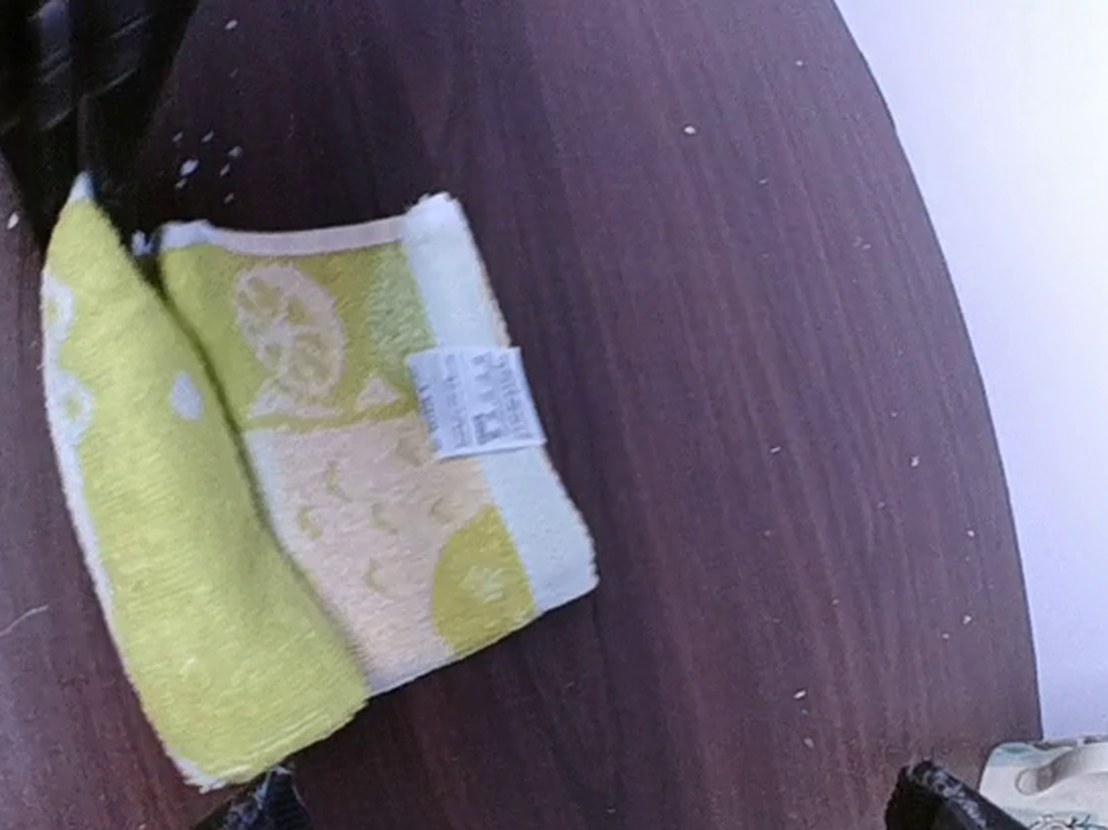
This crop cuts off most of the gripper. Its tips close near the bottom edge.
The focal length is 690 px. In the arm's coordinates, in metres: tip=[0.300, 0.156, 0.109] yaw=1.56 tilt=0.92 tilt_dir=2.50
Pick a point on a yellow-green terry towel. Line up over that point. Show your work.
Yellow-green terry towel: at (289, 557)
Where the gripper would land: (376, 739)
Error right in the picture ≈ -0.030 m
Error up in the picture ≈ 0.045 m
Picture right, in the arm's axes = (cos(yaw), sin(yaw)) = (cos(1.56), sin(1.56)) = (0.011, 1.000)
Picture up, in the arm's axes = (-sin(yaw), cos(yaw)) = (-1.000, 0.011)
Move = error right · picture right + error up · picture up = -0.030 · (0.011, 1.000) + 0.045 · (-1.000, 0.011) = (-0.045, -0.030) m
Target = tip + move = (0.300, 0.156) + (-0.045, -0.030) = (0.255, 0.126) m
Length of the move = √((-0.045)² + (-0.030)²) = 0.054 m
Lined up before the move (within 0.02 m)? 0.054 ≥ 0.02, so no
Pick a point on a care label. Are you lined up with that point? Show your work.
Care label: at (473, 394)
Where the gripper would land: (376, 739)
Error right in the picture ≈ 0.017 m
Error up in the picture ≈ 0.094 m
Picture right, in the arm's axes = (cos(yaw), sin(yaw)) = (cos(1.56), sin(1.56)) = (0.011, 1.000)
Picture up, in the arm's axes = (-sin(yaw), cos(yaw)) = (-1.000, 0.011)
Move = error right · picture right + error up · picture up = 0.017 · (0.011, 1.000) + 0.094 · (-1.000, 0.011) = (-0.094, 0.018) m
Target = tip + move = (0.300, 0.156) + (-0.094, 0.018) = (0.206, 0.174) m
Length of the move = √((-0.094)² + 0.018²) = 0.096 m
Lined up (within 0.02 m)? 0.096 ≥ 0.02, so no
